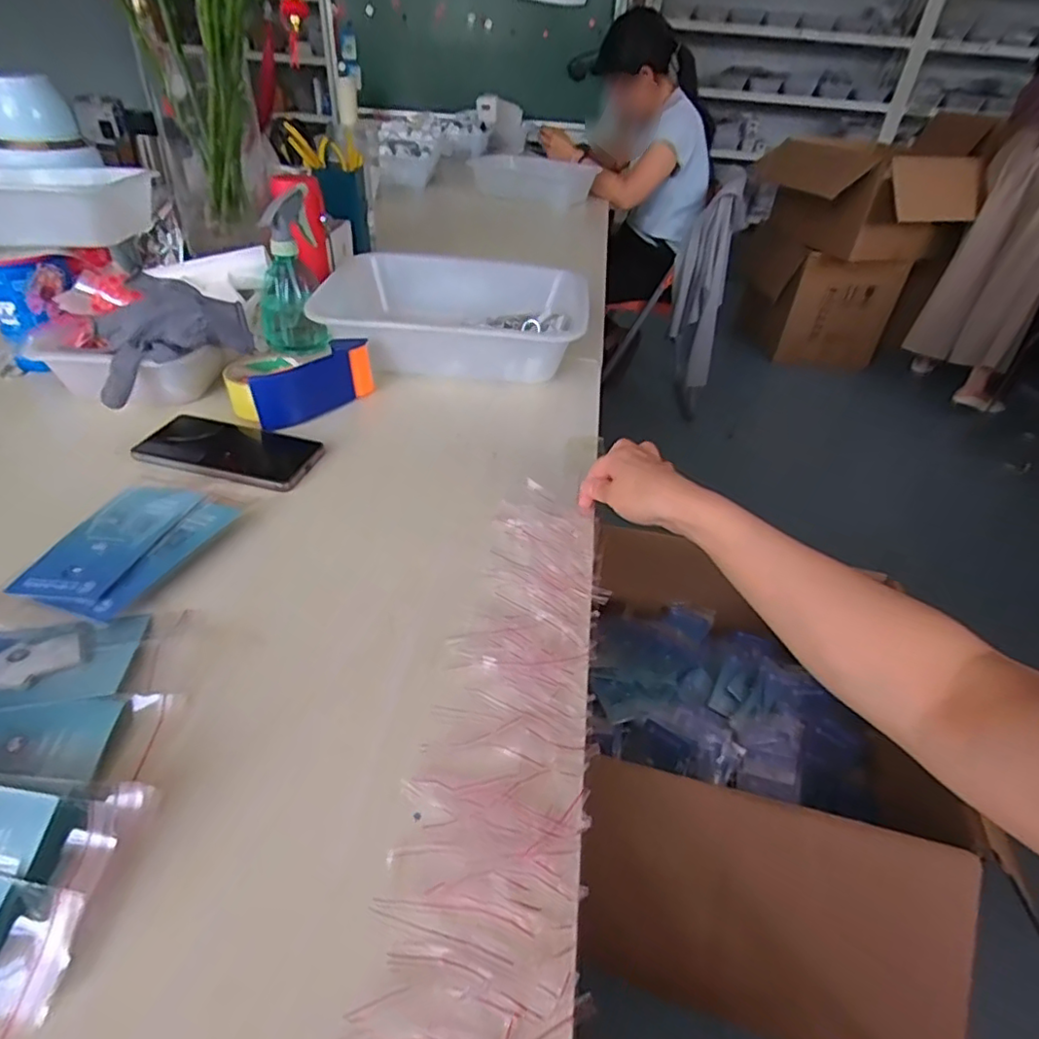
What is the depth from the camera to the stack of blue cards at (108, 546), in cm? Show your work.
Edges: (5, 591), (239, 511)
Actual size parallel to the image plane ≈ 19.8 cm
Size in pixels = √((239 - 5)² + (591 - 511)²) = 247 px
Focal length ≈ 600 px
Depth = focal length · actual size / size in pixels = 600 · 19.8 / 247 = 48.1 cm
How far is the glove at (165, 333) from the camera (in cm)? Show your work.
Edges: (100, 399), (253, 335)
Actual size parallel to the image plane ≈ 17.8 cm
Size in pixels = √((253 - 100)² + (399 - 335)²) = 166 px
Depth = focal length · actual size / size in pixels = 600 · 17.8 / 166 = 64.3 cm
